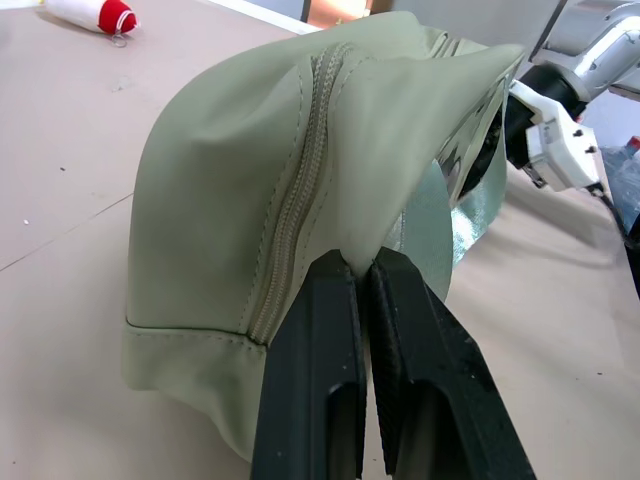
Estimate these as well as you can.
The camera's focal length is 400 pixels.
Q1. Is it more than 100 millimeters from the camera to the point at (71,236)?
A: No
B: Yes
A1. B

Q2. How far away does the point at (140,102) sit from the point where this was shot?
A: 541 millimeters
B: 376 millimeters
C: 262 millimeters
D: 182 millimeters
A2. B

Q3. Compare the point at (562,310) with the point at (482,184): which one is closer to the camera?
A: the point at (562,310)
B: the point at (482,184)
A3. B

Q4. depth from camera for the point at (210,393)
A: 90 millimeters
B: 132 millimeters
A4. B

Q5. Determine the distance from the point at (140,102) to the point at (562,310).
A: 655 millimeters
B: 408 millimeters
A5. B

Q6. Camera-to-point at (565,30) range?
A: 350 millimeters
B: 105 millimeters
C: 157 millimeters
D: 234 millimeters
A6. A

Q7. Say the depth of the point at (549,272).
A: 327 millimeters
B: 215 millimeters
A7. A

